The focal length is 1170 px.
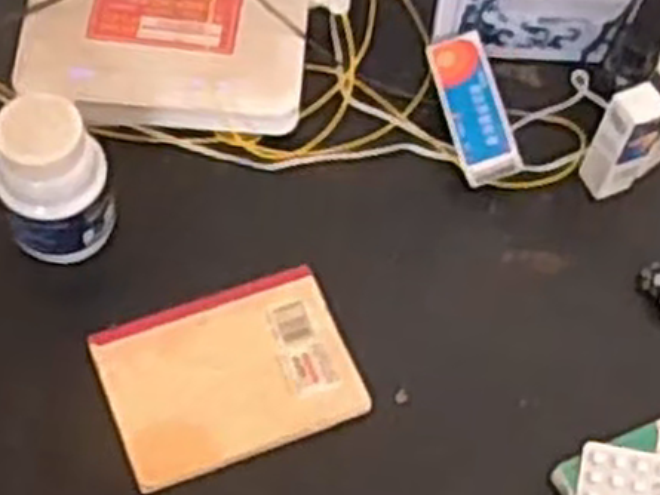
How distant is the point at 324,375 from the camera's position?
2.353 ft

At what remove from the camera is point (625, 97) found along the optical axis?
0.74 meters

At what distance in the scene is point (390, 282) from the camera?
2.603 ft

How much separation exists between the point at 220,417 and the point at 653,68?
35.6 centimetres

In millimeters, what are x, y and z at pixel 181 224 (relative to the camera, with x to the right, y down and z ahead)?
(-104, -16, 815)

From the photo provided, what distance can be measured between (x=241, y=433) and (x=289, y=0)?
12.22 inches

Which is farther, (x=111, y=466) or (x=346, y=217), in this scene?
(x=346, y=217)

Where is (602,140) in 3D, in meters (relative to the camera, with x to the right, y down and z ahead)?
(0.178, -0.070, 0.765)

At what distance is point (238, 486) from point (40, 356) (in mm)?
150

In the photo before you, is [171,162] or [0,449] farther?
[171,162]

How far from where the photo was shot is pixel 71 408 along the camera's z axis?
0.71 m

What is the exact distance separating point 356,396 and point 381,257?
126 millimetres

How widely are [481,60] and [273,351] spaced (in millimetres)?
254

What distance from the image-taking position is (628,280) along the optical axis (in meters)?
0.78

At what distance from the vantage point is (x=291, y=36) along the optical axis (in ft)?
2.63

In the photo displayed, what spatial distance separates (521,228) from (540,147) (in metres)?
0.06

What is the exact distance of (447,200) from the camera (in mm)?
803

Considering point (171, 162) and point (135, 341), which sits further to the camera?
point (171, 162)

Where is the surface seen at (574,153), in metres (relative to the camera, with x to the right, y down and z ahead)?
(0.168, -0.065, 0.806)

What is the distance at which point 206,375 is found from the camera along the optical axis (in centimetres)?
71.7

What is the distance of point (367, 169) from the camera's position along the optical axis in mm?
815
